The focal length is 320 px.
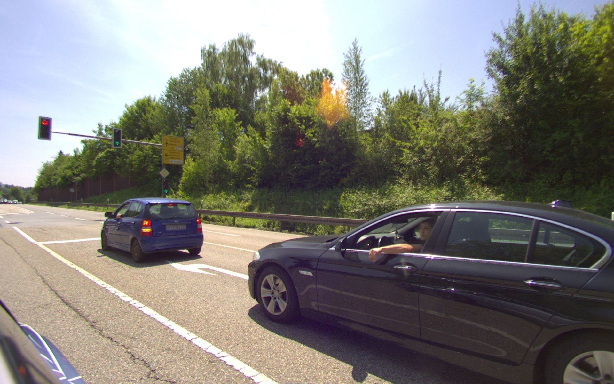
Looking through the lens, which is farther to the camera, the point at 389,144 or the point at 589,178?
the point at 389,144

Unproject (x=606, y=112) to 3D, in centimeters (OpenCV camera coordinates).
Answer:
(970, -243, 1018)

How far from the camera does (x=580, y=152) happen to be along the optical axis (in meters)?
10.5

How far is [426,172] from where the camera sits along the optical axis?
1527 cm

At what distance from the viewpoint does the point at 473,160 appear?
14.0 metres

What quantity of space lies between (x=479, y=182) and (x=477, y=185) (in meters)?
0.77

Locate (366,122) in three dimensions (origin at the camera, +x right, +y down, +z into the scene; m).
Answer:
(3.76, -3.87, 18.60)

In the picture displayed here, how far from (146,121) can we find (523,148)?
41081mm

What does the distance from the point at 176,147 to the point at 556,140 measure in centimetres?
2443

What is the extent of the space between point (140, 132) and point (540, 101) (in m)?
41.7

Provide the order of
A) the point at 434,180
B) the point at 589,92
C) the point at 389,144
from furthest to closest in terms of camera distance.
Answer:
the point at 389,144 > the point at 434,180 > the point at 589,92

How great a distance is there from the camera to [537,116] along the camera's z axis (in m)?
12.0

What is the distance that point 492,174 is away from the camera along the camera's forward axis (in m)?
13.2

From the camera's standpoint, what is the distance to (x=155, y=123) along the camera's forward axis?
126ft

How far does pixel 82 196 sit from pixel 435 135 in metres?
55.9

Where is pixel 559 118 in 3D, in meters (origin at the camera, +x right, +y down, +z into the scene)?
(8.93, -2.43, 11.05)

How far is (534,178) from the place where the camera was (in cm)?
1212

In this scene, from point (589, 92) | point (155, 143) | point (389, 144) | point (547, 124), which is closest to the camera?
point (589, 92)

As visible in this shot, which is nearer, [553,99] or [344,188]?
[553,99]

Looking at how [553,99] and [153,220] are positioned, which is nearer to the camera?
[153,220]

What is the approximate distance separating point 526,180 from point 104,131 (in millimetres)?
58595

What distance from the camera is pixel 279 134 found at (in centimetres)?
2014

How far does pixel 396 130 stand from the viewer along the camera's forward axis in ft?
61.9
